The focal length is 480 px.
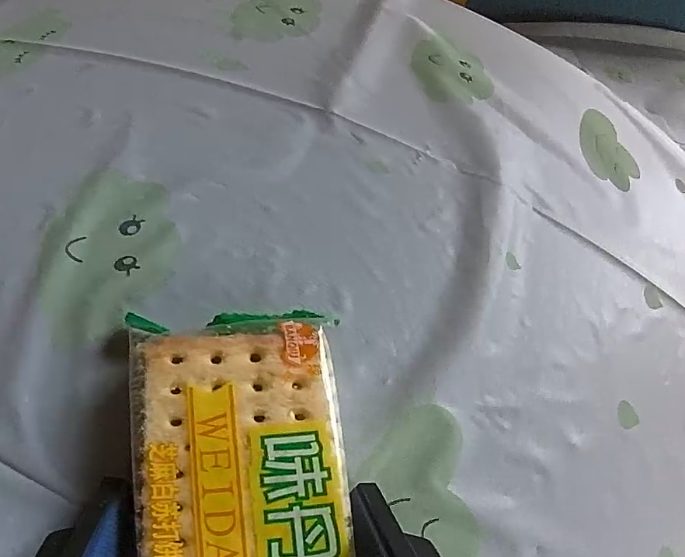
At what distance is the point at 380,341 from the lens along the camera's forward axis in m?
0.14

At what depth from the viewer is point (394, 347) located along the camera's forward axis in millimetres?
144

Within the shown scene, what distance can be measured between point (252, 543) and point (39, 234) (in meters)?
0.12

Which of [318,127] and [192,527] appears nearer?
[192,527]

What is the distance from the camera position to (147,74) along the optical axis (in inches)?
7.18

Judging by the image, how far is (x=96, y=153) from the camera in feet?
0.51

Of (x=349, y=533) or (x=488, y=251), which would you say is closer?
(x=349, y=533)

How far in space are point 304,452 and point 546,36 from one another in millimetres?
764

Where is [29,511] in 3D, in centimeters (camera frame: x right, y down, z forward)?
(-7.8, 5.8, 9.1)

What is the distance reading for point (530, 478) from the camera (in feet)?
0.44

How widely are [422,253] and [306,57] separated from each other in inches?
4.45

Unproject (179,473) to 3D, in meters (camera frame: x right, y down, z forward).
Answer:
(-0.035, 0.042, 0.093)

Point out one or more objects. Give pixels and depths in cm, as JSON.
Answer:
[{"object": "cracker pack", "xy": [243, 499], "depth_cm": 9.3}]

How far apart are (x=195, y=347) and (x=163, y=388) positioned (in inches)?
0.50

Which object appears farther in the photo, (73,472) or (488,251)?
(488,251)

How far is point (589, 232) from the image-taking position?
0.20m

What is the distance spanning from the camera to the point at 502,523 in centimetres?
12.3

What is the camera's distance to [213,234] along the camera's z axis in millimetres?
147
